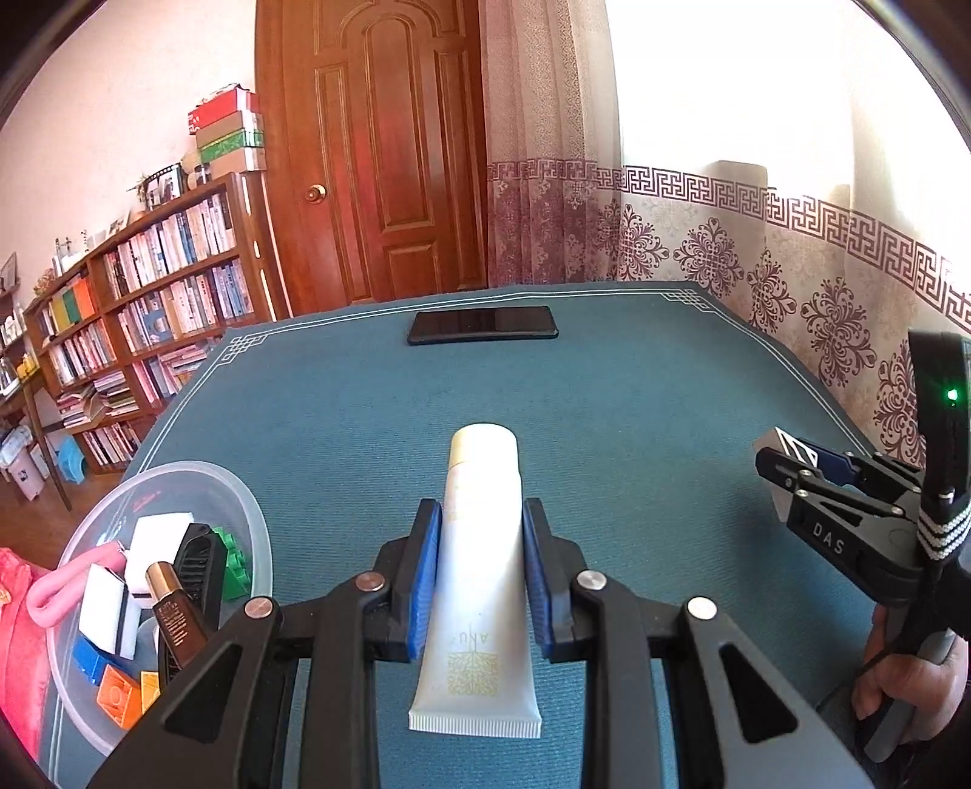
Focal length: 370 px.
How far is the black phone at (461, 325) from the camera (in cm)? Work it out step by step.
Real size ≈ 16.5 cm
Opposite edges: (411, 328), (554, 321)
Size in the image = sqrt((554 - 411)^2 + (328 - 321)^2) = 143 px
Depth = focal length * real size / size in the image = 370 * 16.5 / 143 = 42.7 cm
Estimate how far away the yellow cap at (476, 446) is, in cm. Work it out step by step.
Real size ≈ 2.2 cm
Opposite edges: (451, 445), (517, 448)
Size in the image = sqrt((517 - 451)^2 + (448 - 445)^2) = 66 px
Depth = focal length * real size / size in the image = 370 * 2.2 / 66 = 12.3 cm
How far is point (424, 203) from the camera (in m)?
1.136
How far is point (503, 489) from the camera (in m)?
0.112
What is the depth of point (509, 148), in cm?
70.7
